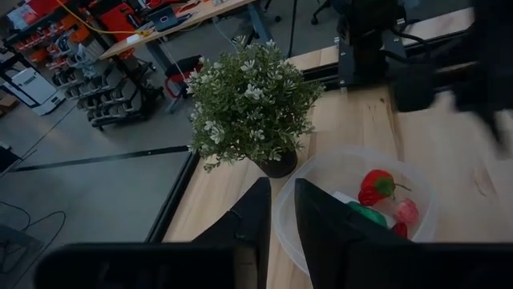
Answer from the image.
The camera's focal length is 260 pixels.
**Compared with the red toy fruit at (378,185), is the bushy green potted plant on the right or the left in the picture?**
Left

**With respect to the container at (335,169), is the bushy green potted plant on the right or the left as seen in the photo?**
Left

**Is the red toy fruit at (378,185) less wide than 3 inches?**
Yep

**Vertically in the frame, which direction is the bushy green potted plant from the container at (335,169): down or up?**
Up

